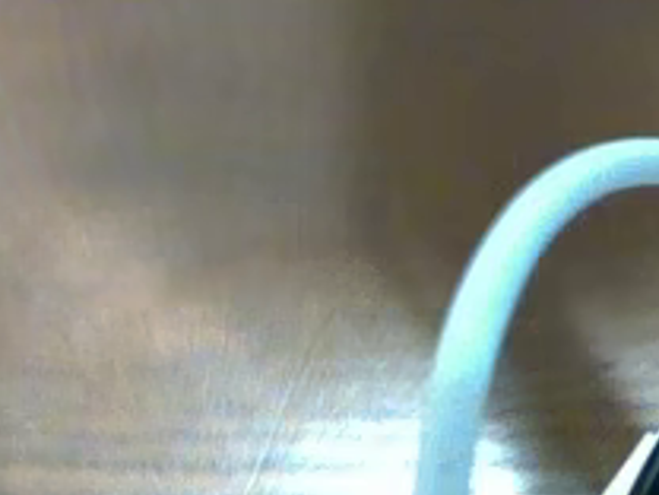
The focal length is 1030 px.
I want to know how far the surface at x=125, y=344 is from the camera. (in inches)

around 6.2 inches

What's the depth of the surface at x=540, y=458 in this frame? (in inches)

around 5.9 inches

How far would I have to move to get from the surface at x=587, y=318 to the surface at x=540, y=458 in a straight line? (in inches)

around 0.9 inches

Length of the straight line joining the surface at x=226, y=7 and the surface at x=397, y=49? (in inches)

around 0.9 inches

